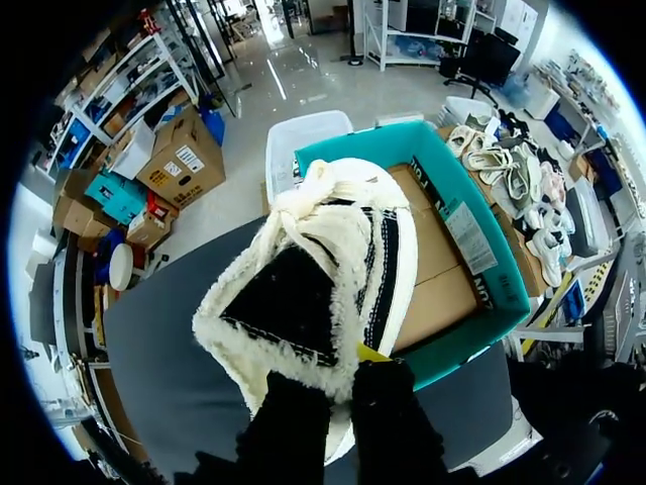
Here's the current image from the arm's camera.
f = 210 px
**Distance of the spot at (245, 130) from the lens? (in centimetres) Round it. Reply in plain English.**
In this image, the depth of the spot at (245, 130) is roughly 158 cm.

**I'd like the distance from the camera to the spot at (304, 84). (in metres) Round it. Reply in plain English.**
From the lens, the spot at (304, 84) is about 1.77 m away.

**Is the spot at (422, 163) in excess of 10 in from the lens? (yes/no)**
yes

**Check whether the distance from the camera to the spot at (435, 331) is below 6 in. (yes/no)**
no

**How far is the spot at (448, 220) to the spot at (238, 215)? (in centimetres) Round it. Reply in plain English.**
Between the spot at (448, 220) and the spot at (238, 215), the distance is 132 cm.

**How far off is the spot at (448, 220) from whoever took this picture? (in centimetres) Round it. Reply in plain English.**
The camera is separated from the spot at (448, 220) by 34 cm.

